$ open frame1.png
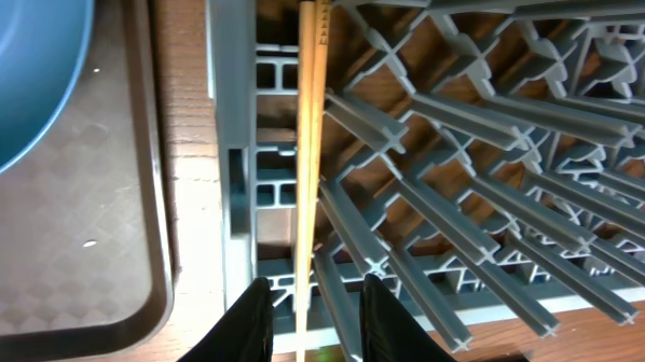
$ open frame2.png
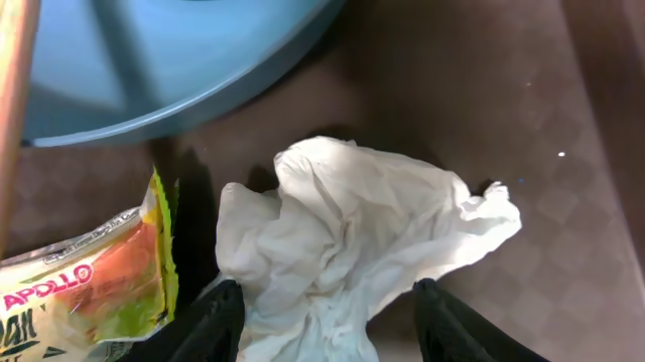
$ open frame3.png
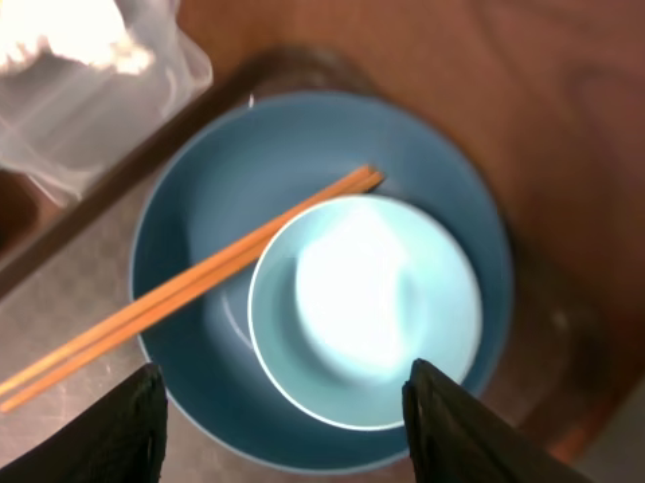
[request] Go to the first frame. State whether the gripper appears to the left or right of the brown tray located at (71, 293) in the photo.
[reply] right
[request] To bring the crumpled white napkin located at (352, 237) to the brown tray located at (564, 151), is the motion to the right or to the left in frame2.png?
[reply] right
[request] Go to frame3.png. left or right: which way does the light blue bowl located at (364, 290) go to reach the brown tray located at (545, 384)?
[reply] right
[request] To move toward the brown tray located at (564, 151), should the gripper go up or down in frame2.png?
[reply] up
